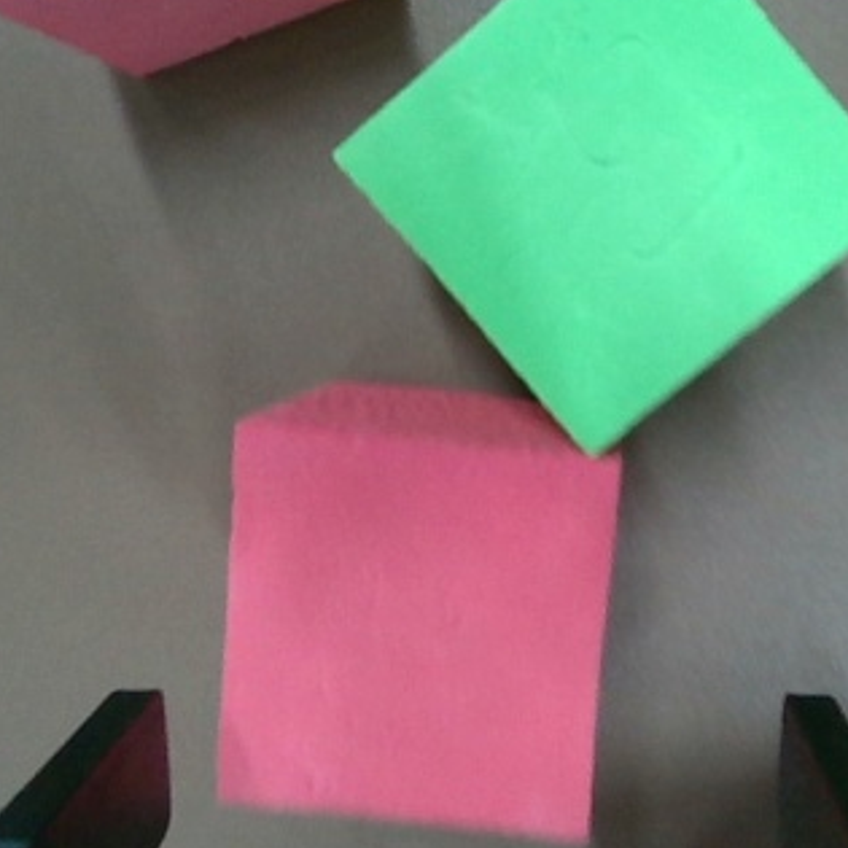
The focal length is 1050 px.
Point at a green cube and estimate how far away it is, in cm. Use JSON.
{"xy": [623, 170], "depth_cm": 15.1}
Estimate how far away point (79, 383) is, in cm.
22.2
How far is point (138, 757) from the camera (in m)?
0.141
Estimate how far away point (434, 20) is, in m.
0.210
